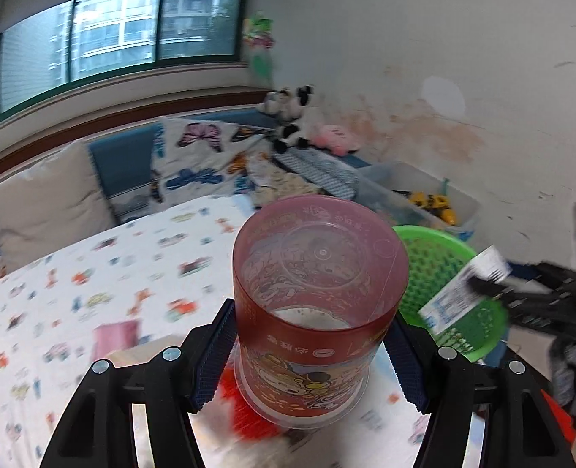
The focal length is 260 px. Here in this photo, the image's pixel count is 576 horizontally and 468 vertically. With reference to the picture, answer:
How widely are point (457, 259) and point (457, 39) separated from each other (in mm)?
847

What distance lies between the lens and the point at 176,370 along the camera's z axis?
0.222 feet

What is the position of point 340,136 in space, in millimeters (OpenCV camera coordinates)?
(244, -465, 1155)

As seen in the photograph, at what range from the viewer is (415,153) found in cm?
95.4

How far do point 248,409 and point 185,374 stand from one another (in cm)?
16.7

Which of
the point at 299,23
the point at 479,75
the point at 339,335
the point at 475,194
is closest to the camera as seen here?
the point at 339,335

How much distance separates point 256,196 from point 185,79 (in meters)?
1.192

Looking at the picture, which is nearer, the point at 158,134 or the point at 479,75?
the point at 479,75

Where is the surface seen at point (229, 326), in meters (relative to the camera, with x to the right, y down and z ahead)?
(-0.024, 0.037, 0.097)

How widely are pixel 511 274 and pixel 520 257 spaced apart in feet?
2.493

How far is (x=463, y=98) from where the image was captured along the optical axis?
0.690 meters

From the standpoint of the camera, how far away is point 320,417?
0.121 meters

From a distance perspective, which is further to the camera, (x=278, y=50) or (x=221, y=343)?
(x=278, y=50)

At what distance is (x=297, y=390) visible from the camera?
90 millimetres

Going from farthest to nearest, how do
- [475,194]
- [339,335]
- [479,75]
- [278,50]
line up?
[278,50] → [475,194] → [479,75] → [339,335]

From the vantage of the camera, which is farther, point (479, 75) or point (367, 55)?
point (367, 55)

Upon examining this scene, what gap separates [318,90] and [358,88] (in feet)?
0.913

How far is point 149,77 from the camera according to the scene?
1.347 metres

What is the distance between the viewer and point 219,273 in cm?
39.0

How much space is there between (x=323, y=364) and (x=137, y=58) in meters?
2.117

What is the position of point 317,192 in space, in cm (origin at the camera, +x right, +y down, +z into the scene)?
(12.8, -18.1, 113.2)

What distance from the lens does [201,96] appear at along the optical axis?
131.2 centimetres

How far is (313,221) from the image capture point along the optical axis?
0.280ft
